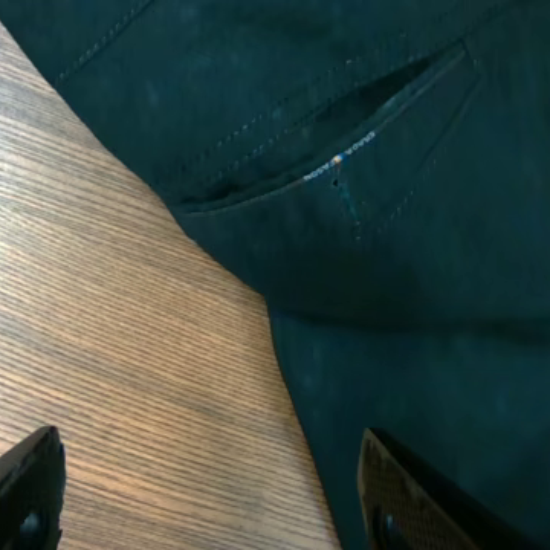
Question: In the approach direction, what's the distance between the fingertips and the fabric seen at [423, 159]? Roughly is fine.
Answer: Around 9 cm.

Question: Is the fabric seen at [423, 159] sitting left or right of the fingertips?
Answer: Right.

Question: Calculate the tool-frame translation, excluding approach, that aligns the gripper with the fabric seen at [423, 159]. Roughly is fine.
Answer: Right: 7 cm and up: 4 cm.

